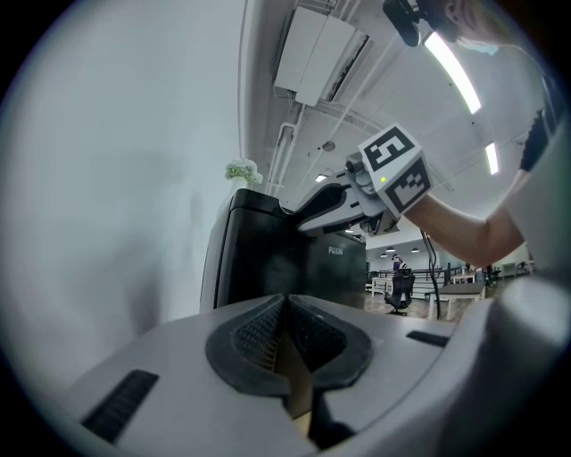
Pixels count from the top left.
1. What's the range from the camera to the spot at pixel <308, 140>?
2582 millimeters
2. What's the range from the camera to the spot at pixel <312, 272>?
227 millimeters
3. What's the range from the camera to the spot at pixel <301, 151>?
2916 millimeters
4. What's the range from the camera to the spot at pixel <233, 220>?
173 millimeters
